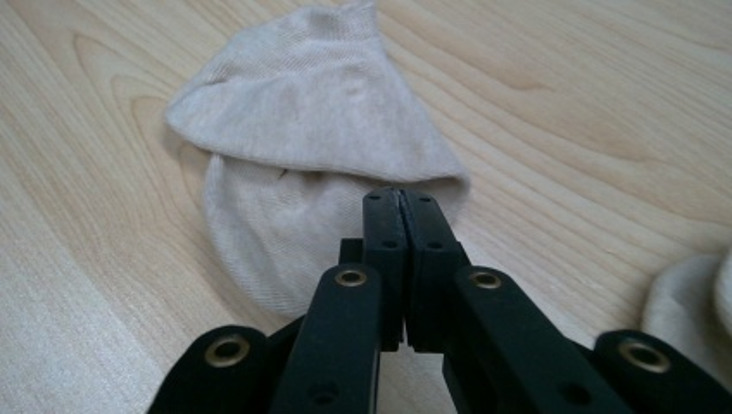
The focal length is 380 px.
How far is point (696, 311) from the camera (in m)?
0.112
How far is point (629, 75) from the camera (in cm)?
17.2
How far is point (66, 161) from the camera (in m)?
0.123
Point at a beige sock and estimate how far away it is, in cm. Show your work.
Pixel: (301, 107)
Edges: (205, 208), (413, 95)
Size in the image = √((413 - 205)² + (208 - 95)²) = 237 px
Physical size ≈ 7.7 cm
Depth = focal length × physical size / size in the image = 380 × 7.7 / 237 = 12.3 cm
